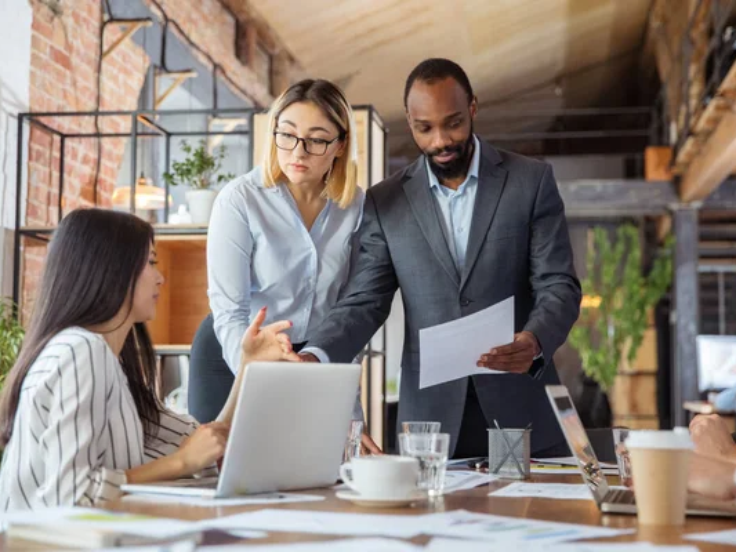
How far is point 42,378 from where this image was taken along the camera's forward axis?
1.37m

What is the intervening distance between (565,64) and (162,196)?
22.0 ft

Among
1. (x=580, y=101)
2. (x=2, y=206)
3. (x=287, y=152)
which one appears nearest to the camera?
(x=287, y=152)

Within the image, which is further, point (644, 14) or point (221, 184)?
point (644, 14)

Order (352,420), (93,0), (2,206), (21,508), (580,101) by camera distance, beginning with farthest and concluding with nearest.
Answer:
(580,101)
(93,0)
(2,206)
(352,420)
(21,508)

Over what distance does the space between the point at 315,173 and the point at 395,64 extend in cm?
644

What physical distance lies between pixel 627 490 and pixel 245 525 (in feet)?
1.91

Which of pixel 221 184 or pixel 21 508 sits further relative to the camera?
pixel 221 184

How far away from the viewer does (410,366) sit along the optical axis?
214cm

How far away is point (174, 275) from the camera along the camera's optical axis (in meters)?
5.05

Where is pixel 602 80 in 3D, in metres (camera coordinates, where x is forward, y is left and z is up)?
(12.41, -2.84, 2.36)

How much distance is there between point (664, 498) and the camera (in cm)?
118

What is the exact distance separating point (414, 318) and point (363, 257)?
0.59ft

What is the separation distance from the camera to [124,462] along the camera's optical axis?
1.45 metres

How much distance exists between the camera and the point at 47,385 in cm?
136

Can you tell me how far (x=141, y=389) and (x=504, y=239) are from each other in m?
0.84

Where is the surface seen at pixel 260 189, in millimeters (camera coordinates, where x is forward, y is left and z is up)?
(2141, 225, 181)

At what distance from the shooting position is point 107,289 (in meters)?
1.53

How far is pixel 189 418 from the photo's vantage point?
175 centimetres

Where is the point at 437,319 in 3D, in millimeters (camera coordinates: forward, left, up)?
(2134, -144, -91)

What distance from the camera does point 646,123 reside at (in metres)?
13.6

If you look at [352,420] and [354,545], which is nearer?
[354,545]

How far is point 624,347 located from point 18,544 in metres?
11.9
